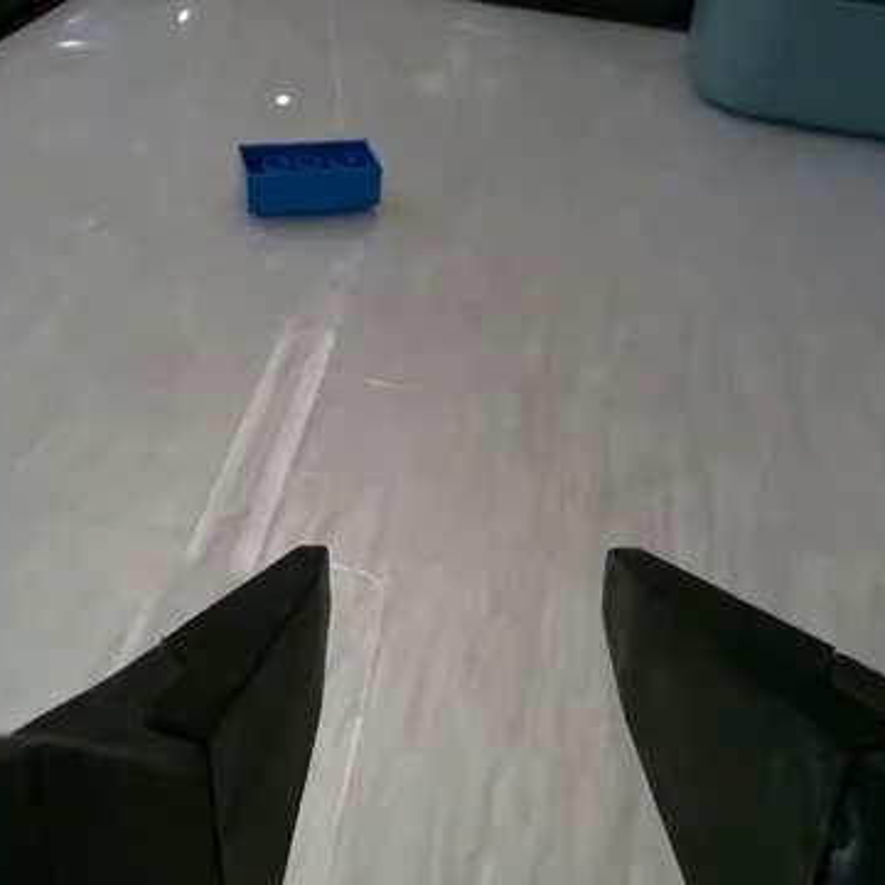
For the blue bin at (306,175), the width is 3.3 cm.
Measured end to end, the blue bin at (306,175) is approximately 6.4 cm.
Seen from the camera, the blue bin at (306,175) lies at a depth of 36.9 cm.
